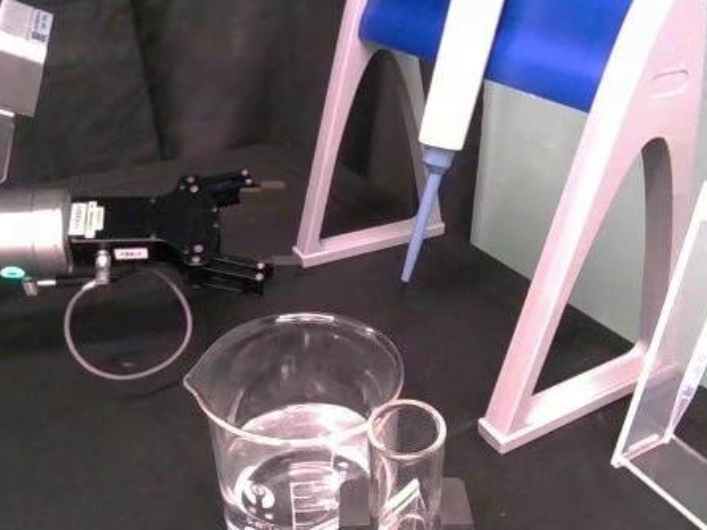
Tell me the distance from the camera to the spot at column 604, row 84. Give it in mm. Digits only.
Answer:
318
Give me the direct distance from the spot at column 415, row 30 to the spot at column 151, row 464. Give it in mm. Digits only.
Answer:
352
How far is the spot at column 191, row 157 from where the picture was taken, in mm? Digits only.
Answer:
870
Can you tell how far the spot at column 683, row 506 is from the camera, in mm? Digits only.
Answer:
354
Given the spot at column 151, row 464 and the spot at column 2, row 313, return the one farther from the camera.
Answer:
spot at column 2, row 313
